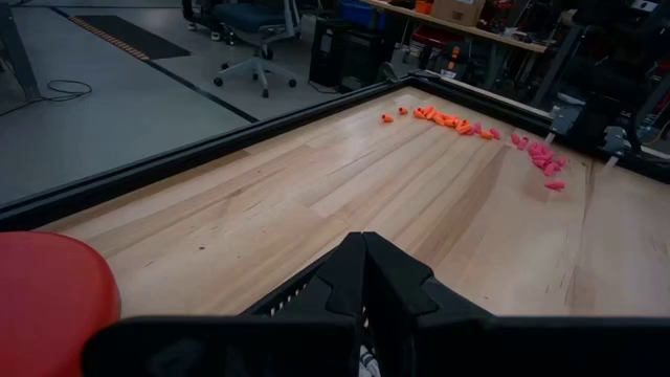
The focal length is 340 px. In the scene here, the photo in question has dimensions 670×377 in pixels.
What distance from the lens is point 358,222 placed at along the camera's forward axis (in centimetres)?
35.3

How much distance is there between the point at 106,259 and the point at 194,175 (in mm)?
129

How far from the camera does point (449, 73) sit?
2.313 metres

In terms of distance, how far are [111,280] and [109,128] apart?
2.027 metres

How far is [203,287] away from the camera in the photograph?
0.258m

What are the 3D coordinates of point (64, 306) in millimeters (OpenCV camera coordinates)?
(-164, 69, 202)

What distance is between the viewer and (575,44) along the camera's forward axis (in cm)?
221.8

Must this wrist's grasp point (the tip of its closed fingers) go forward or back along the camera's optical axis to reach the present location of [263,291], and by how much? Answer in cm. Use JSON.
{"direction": "forward", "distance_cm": 15.5}

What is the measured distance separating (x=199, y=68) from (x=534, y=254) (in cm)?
303.4

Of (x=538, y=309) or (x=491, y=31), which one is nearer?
(x=538, y=309)

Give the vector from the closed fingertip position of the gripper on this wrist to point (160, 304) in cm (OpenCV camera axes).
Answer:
(-13.7, 6.1, 13.1)

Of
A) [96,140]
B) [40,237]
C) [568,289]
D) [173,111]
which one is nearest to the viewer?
[40,237]

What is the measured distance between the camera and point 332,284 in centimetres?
6.9

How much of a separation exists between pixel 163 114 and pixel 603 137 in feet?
7.223

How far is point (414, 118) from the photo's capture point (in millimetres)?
610

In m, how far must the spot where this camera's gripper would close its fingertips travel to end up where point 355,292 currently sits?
0.044

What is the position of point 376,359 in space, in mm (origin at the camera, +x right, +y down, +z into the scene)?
(26, 114, 228)

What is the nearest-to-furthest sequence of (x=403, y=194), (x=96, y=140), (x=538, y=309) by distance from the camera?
(x=538, y=309) < (x=403, y=194) < (x=96, y=140)

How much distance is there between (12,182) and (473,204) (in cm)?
184.1

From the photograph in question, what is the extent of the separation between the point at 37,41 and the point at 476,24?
343.3 cm

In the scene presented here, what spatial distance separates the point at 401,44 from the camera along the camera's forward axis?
352.1 centimetres

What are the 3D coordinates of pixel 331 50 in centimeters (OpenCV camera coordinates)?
(-5.4, -120.4, 289.2)

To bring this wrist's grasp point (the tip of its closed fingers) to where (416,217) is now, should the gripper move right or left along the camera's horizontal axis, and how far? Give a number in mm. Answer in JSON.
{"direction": "right", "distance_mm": 77}

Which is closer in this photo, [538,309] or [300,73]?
[538,309]

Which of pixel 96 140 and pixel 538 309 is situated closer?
pixel 538 309

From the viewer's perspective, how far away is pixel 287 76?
294.4cm

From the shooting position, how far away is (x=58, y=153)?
5.320 ft
